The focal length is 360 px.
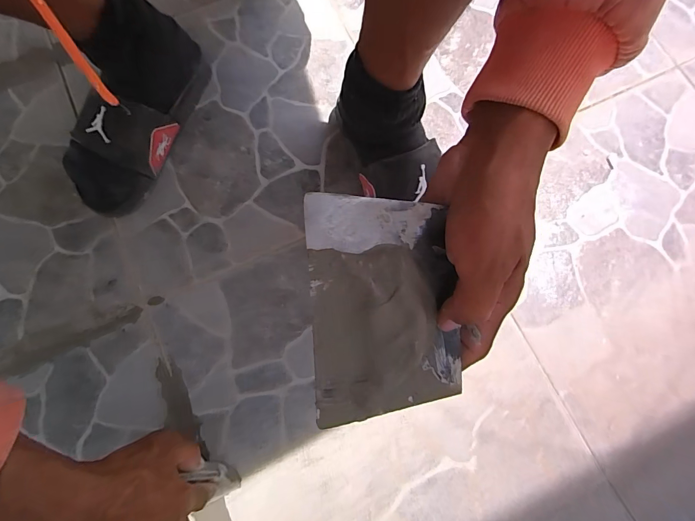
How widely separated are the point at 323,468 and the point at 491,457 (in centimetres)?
19.2

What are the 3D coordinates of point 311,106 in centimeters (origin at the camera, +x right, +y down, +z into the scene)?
(-5.0, -21.4, 49.6)

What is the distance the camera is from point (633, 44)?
17.7 cm

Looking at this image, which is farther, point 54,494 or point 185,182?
point 185,182

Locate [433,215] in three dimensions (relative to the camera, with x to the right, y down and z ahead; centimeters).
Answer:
(5.3, -2.8, 21.7)

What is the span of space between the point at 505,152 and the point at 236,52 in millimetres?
480

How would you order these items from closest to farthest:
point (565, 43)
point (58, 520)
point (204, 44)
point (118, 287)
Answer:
point (565, 43)
point (58, 520)
point (118, 287)
point (204, 44)

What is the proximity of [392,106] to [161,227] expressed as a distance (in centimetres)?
32.9

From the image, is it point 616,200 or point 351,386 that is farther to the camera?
point 616,200

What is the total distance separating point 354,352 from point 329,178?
0.310 metres

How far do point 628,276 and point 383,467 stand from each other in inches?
14.81

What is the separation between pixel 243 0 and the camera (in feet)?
1.758

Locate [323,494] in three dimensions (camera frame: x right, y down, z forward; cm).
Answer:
(-2.7, 25.8, 39.1)

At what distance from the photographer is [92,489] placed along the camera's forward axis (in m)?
0.231

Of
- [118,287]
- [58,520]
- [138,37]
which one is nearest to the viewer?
[58,520]

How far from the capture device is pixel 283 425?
16.04 inches

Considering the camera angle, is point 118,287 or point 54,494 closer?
point 54,494

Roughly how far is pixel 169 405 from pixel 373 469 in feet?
0.798

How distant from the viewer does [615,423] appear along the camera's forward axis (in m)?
0.408

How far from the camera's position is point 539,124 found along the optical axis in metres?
0.188

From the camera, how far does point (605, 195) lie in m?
0.462

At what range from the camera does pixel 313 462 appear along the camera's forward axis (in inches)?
15.66

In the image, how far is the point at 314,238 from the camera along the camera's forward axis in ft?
0.684
